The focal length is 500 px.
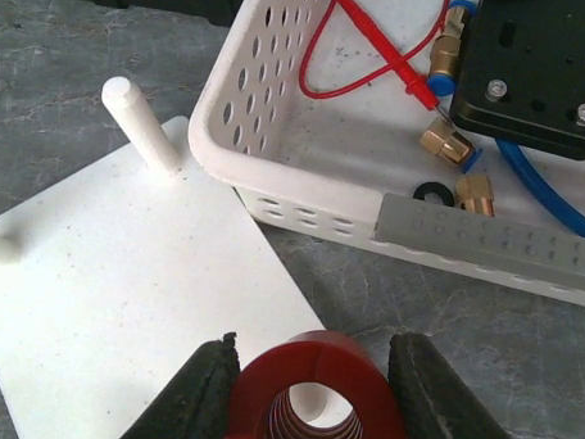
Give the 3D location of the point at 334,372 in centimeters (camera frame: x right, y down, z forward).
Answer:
(0.7, 2.6, 8.5)

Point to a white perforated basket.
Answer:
(276, 162)

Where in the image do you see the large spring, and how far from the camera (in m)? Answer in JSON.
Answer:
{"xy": [372, 415], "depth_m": 0.084}

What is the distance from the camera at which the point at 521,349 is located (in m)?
0.207

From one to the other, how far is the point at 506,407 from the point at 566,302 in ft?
0.172

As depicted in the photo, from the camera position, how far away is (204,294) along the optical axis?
0.207 metres

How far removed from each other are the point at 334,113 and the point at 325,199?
0.112 metres

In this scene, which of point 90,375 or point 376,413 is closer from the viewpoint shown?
point 376,413

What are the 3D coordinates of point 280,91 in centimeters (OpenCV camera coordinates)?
(-0.6, -6.0, 23.1)

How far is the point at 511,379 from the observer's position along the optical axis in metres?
0.203

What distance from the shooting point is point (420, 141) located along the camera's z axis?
231 mm

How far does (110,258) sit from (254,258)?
0.061m

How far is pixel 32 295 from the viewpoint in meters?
0.209

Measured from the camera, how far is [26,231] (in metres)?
0.219

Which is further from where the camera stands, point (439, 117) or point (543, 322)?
point (439, 117)

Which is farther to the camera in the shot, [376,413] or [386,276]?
[386,276]

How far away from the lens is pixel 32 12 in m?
0.280

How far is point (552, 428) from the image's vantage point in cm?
19.7

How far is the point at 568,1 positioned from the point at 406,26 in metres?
0.078
